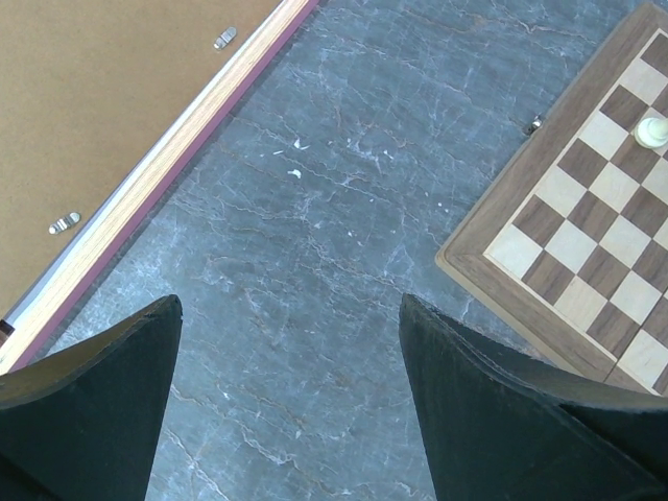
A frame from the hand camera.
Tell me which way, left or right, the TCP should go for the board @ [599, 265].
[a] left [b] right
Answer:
[b]
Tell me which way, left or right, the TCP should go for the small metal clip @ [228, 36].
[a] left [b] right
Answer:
[a]
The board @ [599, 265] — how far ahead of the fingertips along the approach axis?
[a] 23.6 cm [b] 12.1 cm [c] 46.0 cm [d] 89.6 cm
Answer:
[b]
